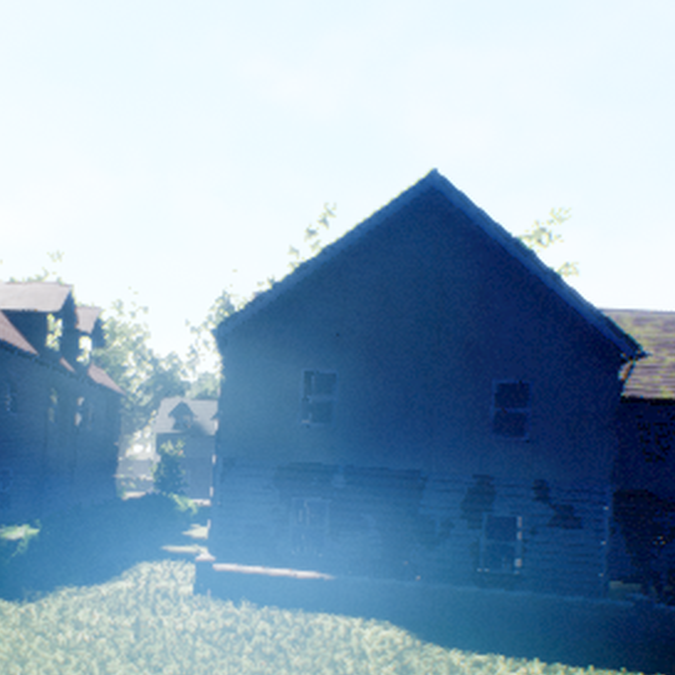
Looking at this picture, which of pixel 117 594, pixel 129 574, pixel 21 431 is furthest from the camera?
pixel 21 431

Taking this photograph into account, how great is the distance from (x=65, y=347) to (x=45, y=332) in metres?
5.03

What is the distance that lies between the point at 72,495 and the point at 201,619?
21811mm

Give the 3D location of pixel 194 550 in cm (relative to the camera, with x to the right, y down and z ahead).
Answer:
(-527, 789, 2791)

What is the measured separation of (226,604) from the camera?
687 inches

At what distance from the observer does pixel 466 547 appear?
69.8 feet

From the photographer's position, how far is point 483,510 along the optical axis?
70.5 feet

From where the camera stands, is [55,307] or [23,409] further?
[55,307]

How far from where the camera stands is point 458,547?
69.8ft

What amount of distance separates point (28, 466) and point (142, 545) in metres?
5.62

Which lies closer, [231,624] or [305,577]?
[231,624]

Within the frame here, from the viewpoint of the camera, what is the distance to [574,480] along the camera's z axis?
2175cm

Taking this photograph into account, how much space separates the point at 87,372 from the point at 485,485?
76.5ft

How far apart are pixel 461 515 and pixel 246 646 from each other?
9.37m

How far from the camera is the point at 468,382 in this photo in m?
22.0

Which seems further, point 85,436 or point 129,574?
point 85,436

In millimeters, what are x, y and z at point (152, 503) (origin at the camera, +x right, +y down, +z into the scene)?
(-8416, 7579, 34393)

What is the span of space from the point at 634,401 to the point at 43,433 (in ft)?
75.0

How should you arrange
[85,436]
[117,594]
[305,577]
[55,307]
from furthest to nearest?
[85,436]
[55,307]
[305,577]
[117,594]

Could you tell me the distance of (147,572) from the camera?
70.5ft

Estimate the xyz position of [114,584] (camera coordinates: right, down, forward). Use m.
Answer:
(-5.71, 6.40, 19.07)

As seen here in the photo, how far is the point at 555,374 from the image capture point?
2219 cm

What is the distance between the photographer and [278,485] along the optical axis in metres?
21.3
